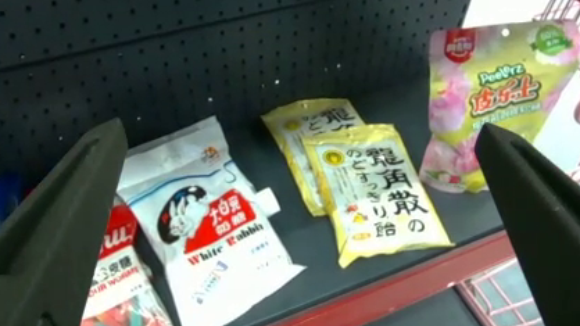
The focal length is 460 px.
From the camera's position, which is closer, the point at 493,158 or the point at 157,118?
the point at 493,158

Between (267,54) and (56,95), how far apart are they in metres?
0.26

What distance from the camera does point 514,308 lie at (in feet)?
2.98

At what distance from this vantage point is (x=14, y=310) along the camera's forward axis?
7.0cm

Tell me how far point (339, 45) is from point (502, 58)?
0.720 ft

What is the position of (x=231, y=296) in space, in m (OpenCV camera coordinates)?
(-0.060, 0.136, 0.463)

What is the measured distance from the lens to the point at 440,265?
0.53 metres

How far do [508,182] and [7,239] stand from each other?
4.45 inches

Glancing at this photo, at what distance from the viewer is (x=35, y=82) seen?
1.616ft

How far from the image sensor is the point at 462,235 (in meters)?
0.54

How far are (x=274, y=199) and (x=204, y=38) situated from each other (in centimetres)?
21.2

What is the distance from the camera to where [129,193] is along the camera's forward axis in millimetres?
503

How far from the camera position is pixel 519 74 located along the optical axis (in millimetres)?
505

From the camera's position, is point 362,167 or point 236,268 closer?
point 236,268

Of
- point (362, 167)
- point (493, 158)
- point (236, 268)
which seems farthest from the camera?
point (362, 167)

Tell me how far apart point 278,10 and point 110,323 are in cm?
40.2

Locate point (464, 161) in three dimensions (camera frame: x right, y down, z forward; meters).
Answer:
(0.207, -0.002, 0.550)

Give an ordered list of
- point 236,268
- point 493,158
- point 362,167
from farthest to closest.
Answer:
point 362,167 → point 236,268 → point 493,158

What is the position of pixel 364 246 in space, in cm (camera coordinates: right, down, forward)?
(8.2, 9.2, 50.7)

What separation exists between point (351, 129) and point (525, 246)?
521 millimetres

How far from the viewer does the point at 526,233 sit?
10.8 centimetres

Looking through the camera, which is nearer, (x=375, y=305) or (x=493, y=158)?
(x=493, y=158)

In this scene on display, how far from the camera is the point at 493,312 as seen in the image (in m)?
0.89
